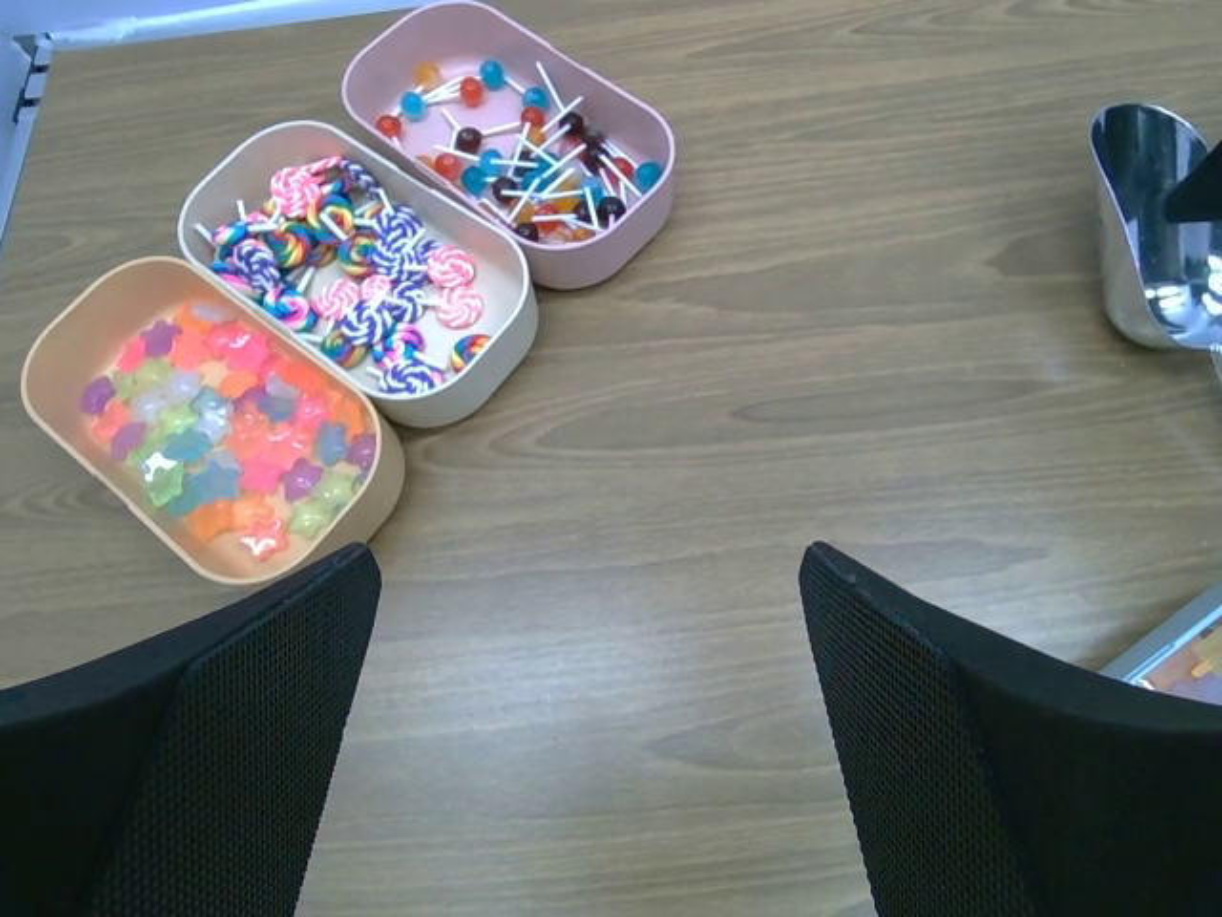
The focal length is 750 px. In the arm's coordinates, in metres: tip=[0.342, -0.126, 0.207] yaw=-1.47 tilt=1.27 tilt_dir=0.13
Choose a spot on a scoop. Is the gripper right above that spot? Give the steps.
Scoop: pixel (1156, 230)
Spot straight below the gripper: (630, 677)
Gap right in the picture ≈ 0.242 m
Gap up in the picture ≈ 0.189 m
Picture right, in the arm's axes = (cos(yaw), sin(yaw)) = (cos(-1.47), sin(-1.47)) = (0.101, -0.995)
Picture up, in the arm's axes = (-sin(yaw), cos(yaw)) = (0.995, 0.101)
Move = gap right * picture right + gap up * picture up = 0.242 * (0.101, -0.995) + 0.189 * (0.995, 0.101) = (0.212, -0.222) m
Target = tip + move = (0.342, -0.126) + (0.212, -0.222) = (0.554, -0.348) m
Distance to move = sqrt(0.212^2 + (-0.222)^2) = 0.307 m
Lined up (within 0.02 m)? 0.307 >= 0.02, so no
